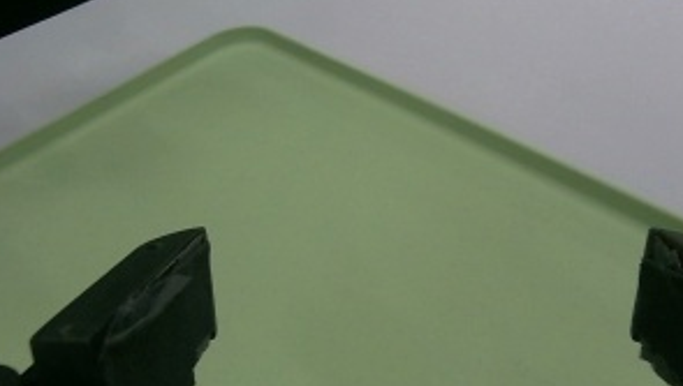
| the spot at pixel [15, 384] depth | 2.4 inches |
| the spot at pixel [295, 162] vs the spot at pixel [186, 98] nearer | The spot at pixel [295, 162] |
| nearest to cam (the spot at pixel [612, 246]|the spot at pixel [327, 24]) | The spot at pixel [612, 246] |
| the spot at pixel [573, 40] range from camera | 13.4 inches |
| measured depth of the spot at pixel [223, 28] | 16.8 inches |
